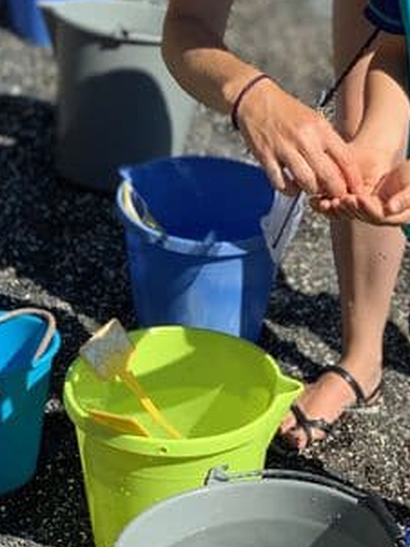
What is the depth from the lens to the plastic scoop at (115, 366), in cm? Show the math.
Edges: (93, 332), (181, 436)
True span parallel to the image plane ≈ 24.4 cm
Span in pixels = √((181 - 93)² + (436 - 332)²) = 136 px
Focal length ≈ 1520 px
Distance = focal length · true span / span in pixels = 1520 · 24.4 / 136 = 272.7 cm
